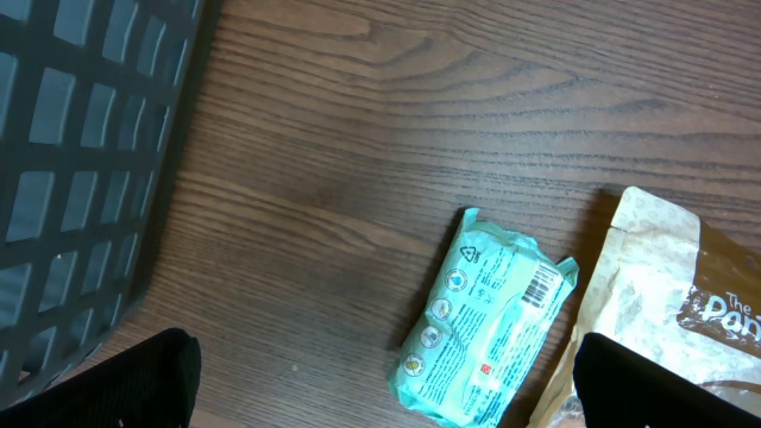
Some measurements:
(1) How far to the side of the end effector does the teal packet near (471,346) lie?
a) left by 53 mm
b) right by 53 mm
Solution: b) right by 53 mm
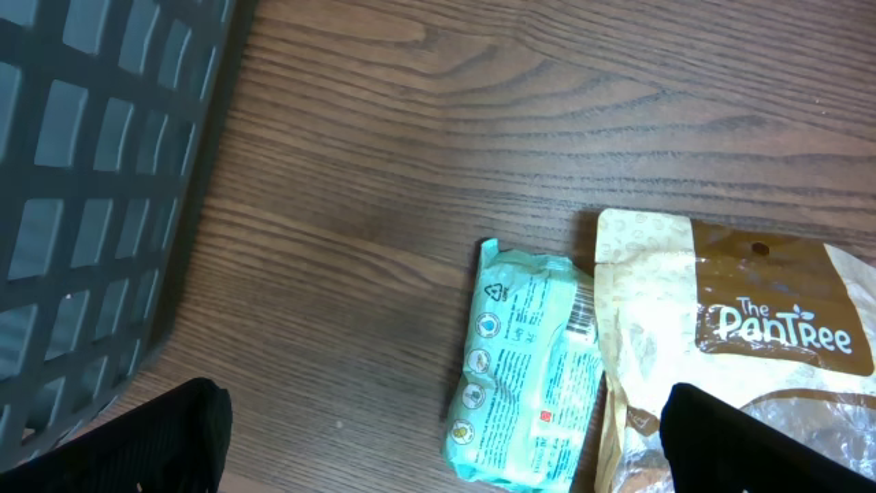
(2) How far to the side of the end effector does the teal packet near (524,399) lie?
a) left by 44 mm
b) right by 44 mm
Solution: b) right by 44 mm
